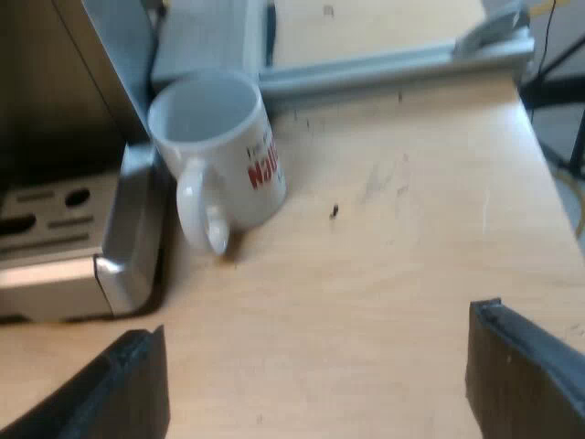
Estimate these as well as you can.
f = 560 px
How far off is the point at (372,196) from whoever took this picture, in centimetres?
43.2 centimetres
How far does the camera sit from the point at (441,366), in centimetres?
33.5 centimetres
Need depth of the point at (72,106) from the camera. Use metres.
0.414 metres
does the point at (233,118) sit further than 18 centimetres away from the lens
Yes
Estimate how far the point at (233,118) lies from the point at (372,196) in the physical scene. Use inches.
4.8 inches
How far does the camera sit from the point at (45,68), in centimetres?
39.0 centimetres
